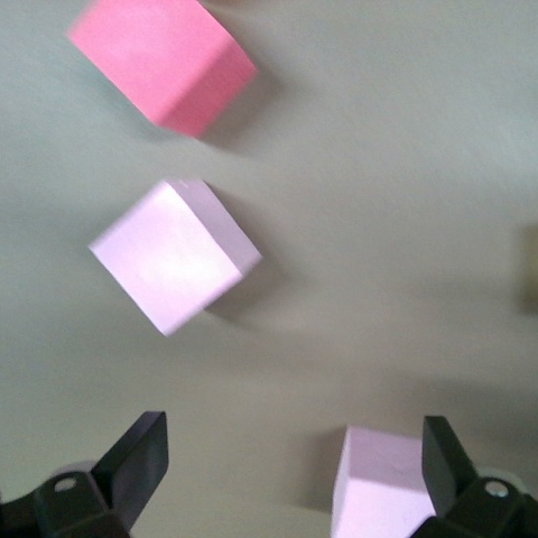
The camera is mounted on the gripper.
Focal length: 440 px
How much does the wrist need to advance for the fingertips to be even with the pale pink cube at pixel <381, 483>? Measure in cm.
8.5
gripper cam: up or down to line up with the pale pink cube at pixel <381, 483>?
down
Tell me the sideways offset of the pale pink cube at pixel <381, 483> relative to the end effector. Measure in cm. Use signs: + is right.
4.5
